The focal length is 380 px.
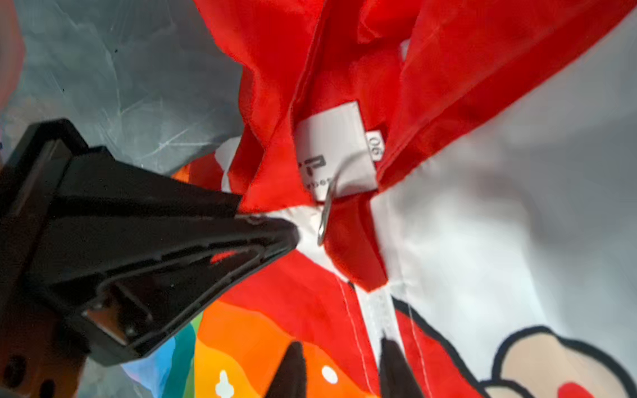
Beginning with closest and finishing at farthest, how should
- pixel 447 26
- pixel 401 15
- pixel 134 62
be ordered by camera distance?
pixel 447 26, pixel 401 15, pixel 134 62

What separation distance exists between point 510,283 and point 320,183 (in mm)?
72

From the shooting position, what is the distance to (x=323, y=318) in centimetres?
17.8

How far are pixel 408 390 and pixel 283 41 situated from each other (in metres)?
0.110

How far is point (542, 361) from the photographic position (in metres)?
0.129

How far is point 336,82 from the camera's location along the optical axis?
135mm

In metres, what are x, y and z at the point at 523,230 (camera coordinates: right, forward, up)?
(0.066, 0.122, -0.009)

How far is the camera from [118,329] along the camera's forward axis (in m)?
0.142

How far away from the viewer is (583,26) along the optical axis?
0.093m

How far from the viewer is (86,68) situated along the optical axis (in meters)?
0.338

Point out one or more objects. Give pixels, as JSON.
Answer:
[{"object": "metal pull ring", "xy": [326, 215]}]

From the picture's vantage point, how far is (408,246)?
0.150 meters

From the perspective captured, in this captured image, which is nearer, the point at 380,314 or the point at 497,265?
the point at 497,265

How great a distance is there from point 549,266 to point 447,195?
37 mm

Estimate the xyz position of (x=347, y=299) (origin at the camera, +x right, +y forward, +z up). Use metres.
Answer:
(0.013, 0.168, -0.039)

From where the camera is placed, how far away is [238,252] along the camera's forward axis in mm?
148

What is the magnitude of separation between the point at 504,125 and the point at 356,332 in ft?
0.330

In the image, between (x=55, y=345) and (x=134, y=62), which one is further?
(x=134, y=62)
